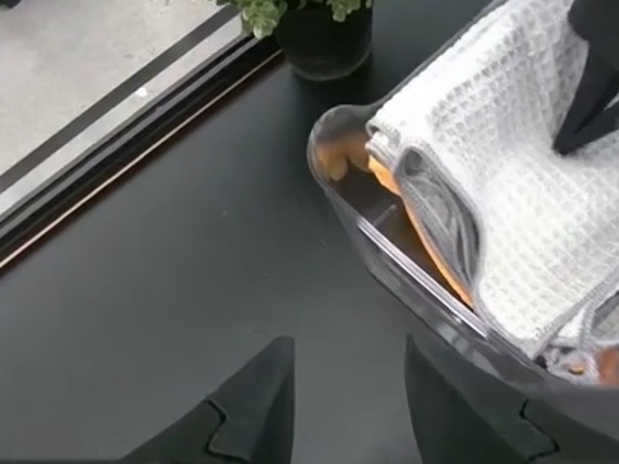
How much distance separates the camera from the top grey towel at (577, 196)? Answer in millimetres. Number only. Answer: 272
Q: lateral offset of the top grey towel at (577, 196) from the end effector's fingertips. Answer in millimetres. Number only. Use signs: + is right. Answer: 140
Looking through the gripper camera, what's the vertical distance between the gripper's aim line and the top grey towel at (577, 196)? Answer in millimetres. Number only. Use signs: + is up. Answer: 4
